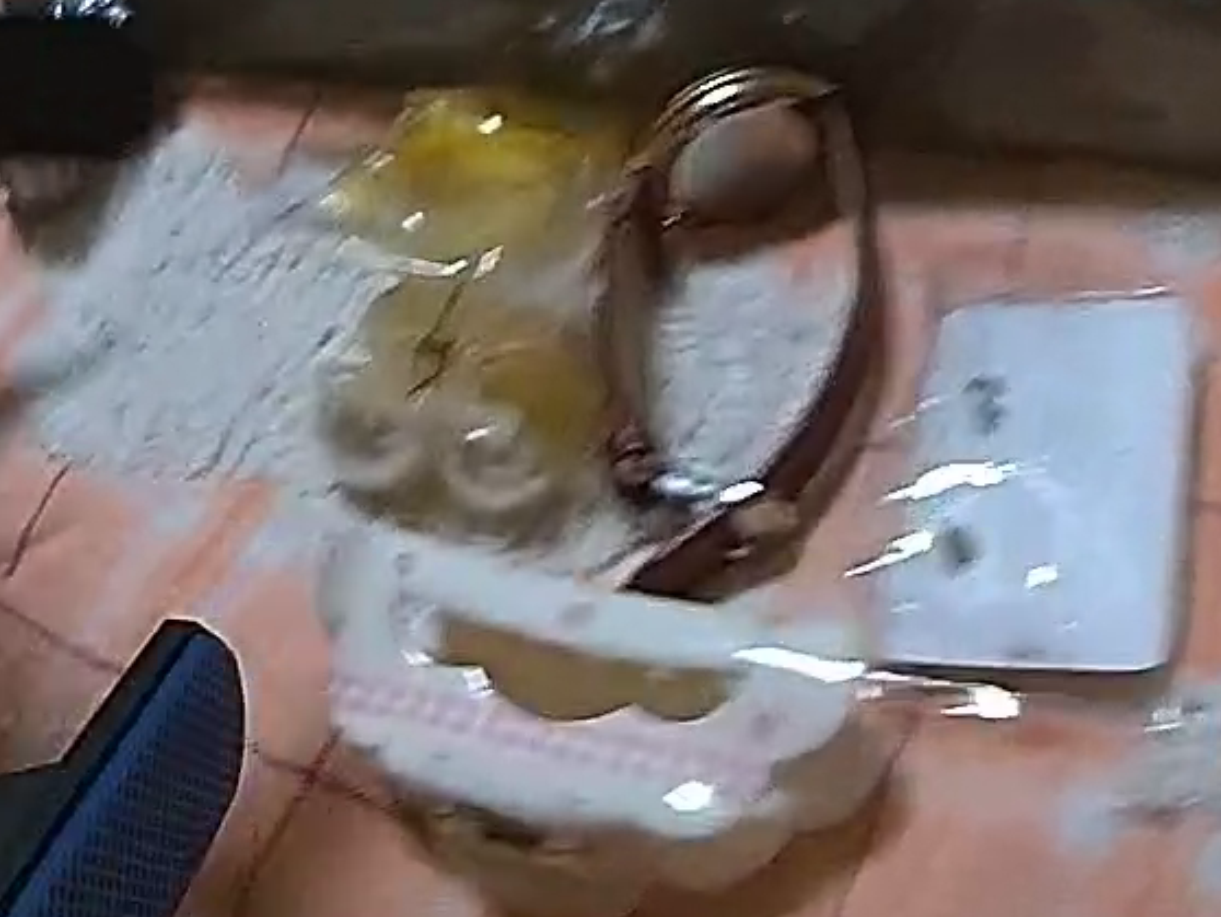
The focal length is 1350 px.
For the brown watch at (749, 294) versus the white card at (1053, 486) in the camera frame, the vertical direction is up.
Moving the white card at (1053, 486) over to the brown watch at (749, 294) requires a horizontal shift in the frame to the left.
